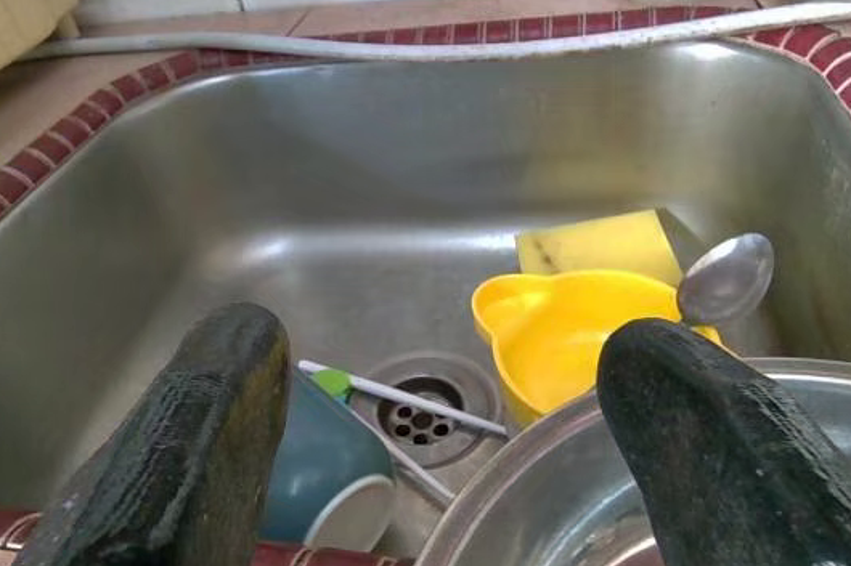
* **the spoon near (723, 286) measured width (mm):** 46
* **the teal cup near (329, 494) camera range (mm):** 267
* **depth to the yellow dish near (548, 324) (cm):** 35
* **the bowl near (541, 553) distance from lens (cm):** 13
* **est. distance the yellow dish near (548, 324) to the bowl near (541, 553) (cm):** 23
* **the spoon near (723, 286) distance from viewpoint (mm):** 310
